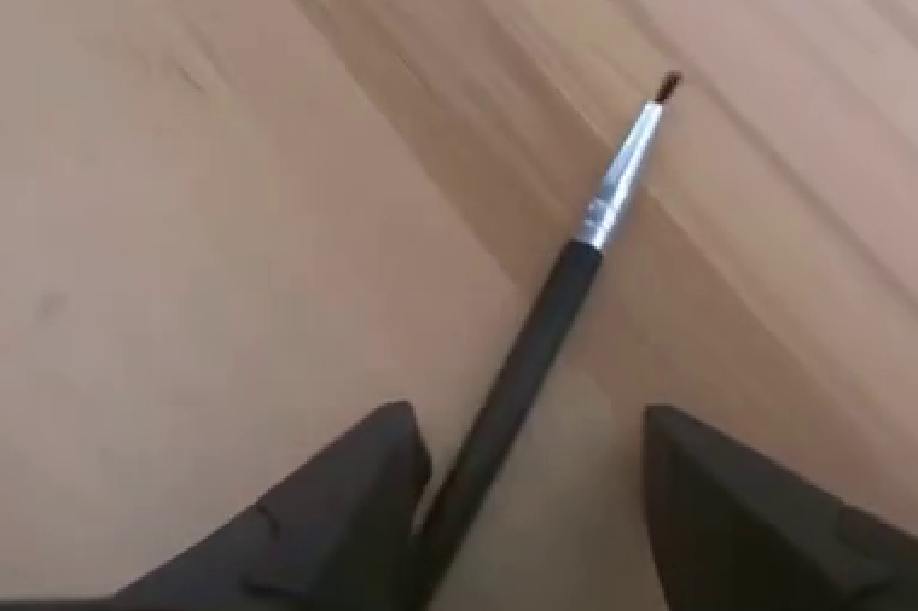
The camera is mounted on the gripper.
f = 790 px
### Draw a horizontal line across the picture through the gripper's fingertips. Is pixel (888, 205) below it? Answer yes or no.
No.

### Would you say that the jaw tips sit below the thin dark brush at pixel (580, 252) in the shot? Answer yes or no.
Yes.

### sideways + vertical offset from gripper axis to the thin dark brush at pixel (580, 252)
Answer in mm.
Right: 7 mm and up: 25 mm.

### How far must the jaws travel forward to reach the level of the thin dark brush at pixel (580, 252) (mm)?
7 mm.

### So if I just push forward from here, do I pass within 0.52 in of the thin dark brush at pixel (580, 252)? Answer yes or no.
No.

